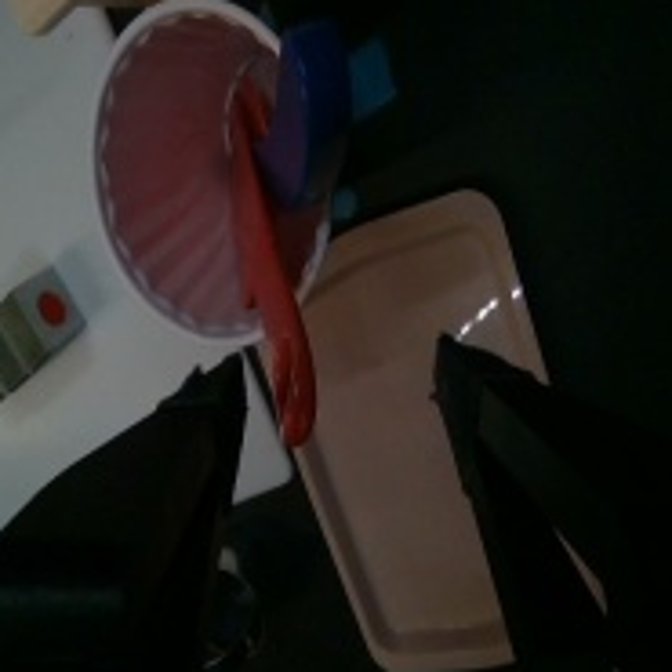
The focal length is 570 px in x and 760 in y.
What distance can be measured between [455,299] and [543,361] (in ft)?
0.177

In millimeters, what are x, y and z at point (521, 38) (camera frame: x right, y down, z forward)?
(90, -109, 276)

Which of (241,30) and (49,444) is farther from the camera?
(49,444)

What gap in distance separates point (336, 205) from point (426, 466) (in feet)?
0.430

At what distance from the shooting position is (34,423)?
15.97 inches

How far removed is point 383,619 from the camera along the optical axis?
1.276ft

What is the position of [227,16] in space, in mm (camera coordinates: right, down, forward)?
(-39, -86, 200)

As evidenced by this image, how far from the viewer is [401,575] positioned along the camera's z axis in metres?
0.376

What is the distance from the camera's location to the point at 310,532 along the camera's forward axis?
0.384 metres

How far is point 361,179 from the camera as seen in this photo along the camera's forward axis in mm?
312

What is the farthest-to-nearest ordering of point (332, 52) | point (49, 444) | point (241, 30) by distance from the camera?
point (49, 444) > point (241, 30) > point (332, 52)

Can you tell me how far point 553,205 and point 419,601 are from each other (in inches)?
8.16

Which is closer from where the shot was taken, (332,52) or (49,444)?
(332,52)

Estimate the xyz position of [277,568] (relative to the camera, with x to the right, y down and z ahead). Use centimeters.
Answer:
(-4.1, 12.1, 39.8)

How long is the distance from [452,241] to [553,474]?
226 millimetres

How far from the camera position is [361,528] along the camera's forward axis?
373 millimetres

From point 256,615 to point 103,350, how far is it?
16.4 centimetres

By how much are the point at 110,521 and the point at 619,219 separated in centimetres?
28.1

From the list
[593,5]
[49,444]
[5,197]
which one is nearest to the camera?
[593,5]

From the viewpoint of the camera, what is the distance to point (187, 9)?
0.200m

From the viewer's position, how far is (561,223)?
29.6 centimetres

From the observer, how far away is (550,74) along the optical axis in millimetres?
277

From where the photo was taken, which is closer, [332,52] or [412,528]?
[332,52]
